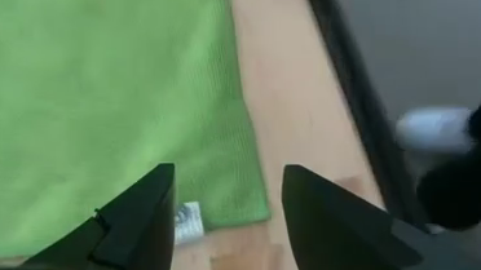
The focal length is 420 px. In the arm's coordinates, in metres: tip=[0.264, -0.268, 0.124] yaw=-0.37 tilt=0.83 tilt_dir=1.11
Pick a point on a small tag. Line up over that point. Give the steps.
Small tag: pixel (188, 221)
Spot straight below the gripper: (192, 251)
Error right in the image: about -0.002 m
Error up in the image: about 0.014 m
Image right, in the arm's axes = (cos(yaw), sin(yaw)) = (cos(-0.37), sin(-0.37)) = (0.932, -0.362)
Image up, in the arm's axes = (-sin(yaw), cos(yaw)) = (0.362, 0.932)
Move = error right * image right + error up * image up = -0.002 * (0.932, -0.362) + 0.014 * (0.362, 0.932) = (0.003, 0.014) m
New position = tip + move = (0.264, -0.268) + (0.003, 0.014) = (0.267, -0.254) m
Length of the move = sqrt(0.003^2 + 0.014^2) = 0.014 m
Already lined up (within 0.02 m)? 0.014 < 0.02, so yes
